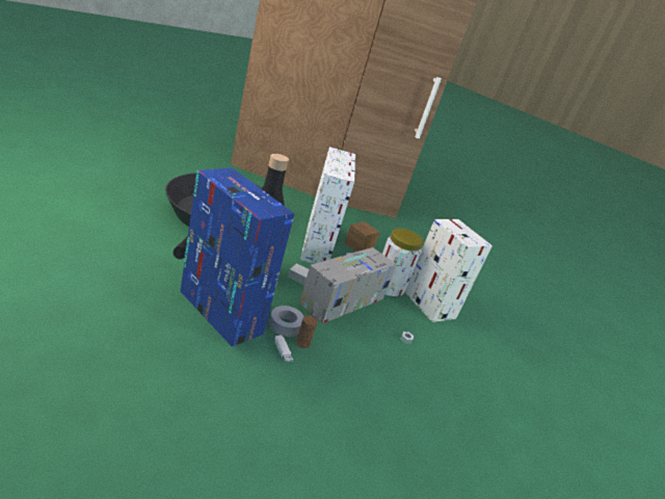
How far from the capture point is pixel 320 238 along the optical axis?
0.96 m

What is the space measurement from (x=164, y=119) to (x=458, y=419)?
1.23 m

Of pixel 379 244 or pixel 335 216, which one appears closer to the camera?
pixel 335 216

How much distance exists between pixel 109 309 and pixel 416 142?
0.80 meters

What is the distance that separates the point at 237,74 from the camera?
226.2cm

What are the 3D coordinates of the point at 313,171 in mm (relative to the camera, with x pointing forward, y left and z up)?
(1255, 50, 204)

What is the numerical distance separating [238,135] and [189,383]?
79.4cm

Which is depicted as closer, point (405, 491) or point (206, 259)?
point (405, 491)

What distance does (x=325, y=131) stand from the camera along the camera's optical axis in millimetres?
1202

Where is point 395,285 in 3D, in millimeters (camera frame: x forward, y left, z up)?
(938, -122, -70)

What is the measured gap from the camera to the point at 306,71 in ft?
3.79

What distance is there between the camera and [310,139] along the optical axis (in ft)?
4.01

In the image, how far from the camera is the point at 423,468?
62.5 cm

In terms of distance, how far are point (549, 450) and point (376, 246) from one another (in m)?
0.56

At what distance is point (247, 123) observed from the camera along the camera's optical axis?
1251 mm

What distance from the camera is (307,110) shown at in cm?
119.4

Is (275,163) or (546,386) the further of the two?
(546,386)
